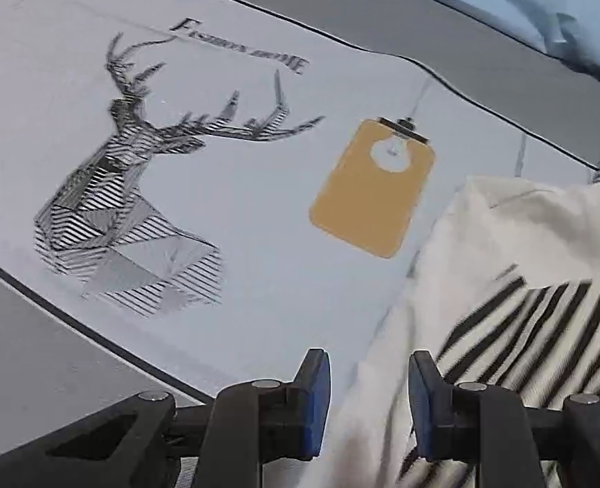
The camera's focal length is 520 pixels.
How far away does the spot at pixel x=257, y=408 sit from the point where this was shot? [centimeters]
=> 9.5 cm from the camera.
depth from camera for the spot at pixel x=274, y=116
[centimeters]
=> Approximately 36.3 cm.
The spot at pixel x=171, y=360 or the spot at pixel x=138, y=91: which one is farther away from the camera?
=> The spot at pixel x=138, y=91, it's more distant.
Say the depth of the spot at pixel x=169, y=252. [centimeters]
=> It's about 28.8 cm away.
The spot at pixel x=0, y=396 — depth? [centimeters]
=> Roughly 22.4 cm from the viewpoint.
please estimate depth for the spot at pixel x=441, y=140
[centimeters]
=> Roughly 38.2 cm.
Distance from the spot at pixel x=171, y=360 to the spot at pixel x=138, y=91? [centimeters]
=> It comes to 20.2 cm.
